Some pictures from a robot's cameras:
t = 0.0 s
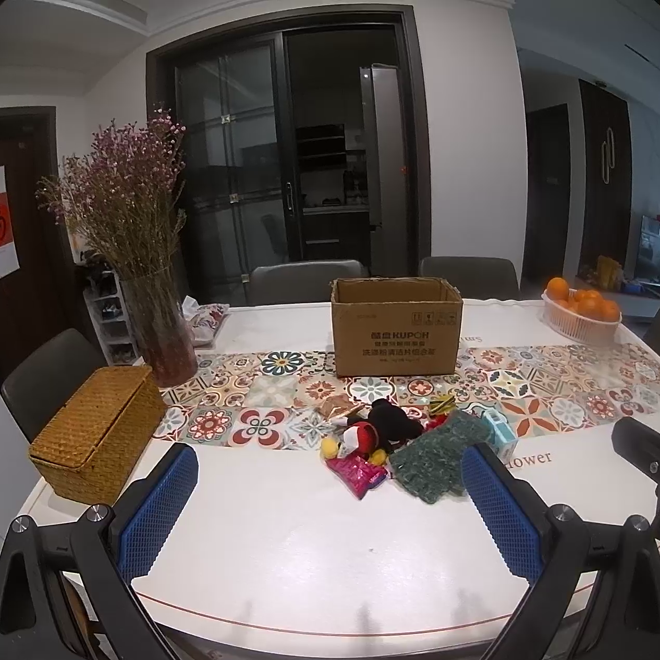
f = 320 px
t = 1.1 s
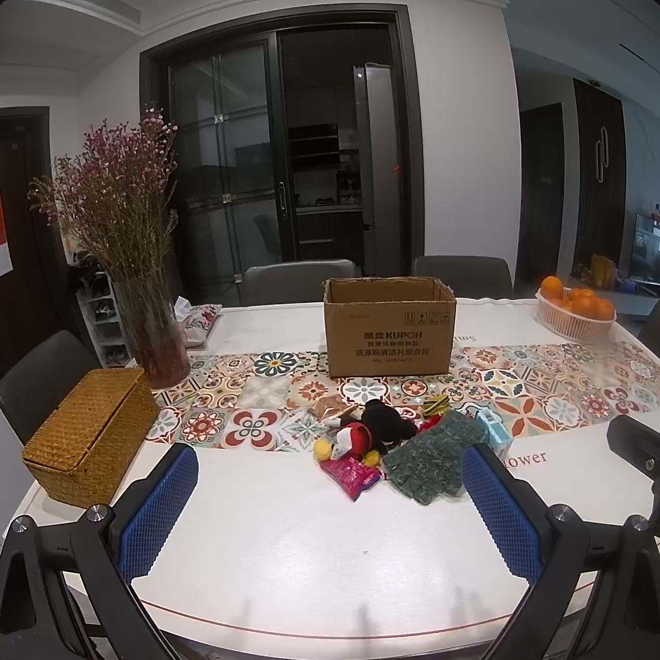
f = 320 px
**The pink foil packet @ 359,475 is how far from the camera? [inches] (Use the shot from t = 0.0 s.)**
~15.6 inches

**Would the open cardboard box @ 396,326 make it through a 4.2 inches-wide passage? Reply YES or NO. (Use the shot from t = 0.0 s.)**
NO

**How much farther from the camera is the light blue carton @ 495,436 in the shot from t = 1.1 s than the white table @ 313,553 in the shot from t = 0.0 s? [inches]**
2.5 inches

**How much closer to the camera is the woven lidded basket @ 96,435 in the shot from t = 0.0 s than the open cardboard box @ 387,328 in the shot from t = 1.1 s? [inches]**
7.4 inches

